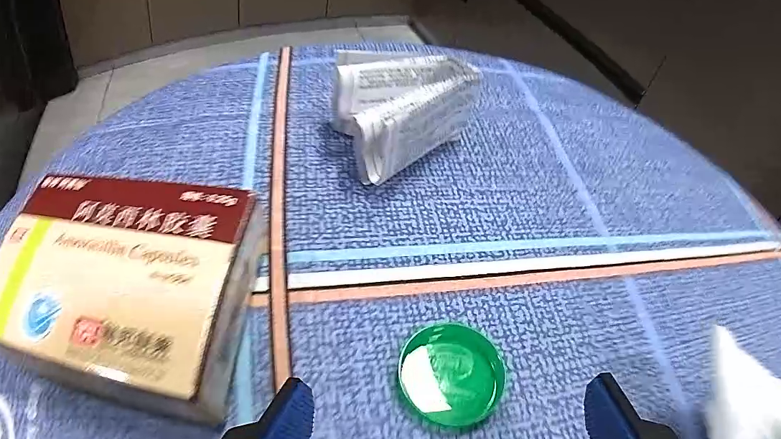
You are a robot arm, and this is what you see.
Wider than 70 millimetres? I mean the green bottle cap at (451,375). No.
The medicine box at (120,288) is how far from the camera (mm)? 108 millimetres.
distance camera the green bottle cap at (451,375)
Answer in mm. 154 millimetres.
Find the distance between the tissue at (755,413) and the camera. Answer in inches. 4.4 inches.
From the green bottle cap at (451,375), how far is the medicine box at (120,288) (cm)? 11.6 centimetres.
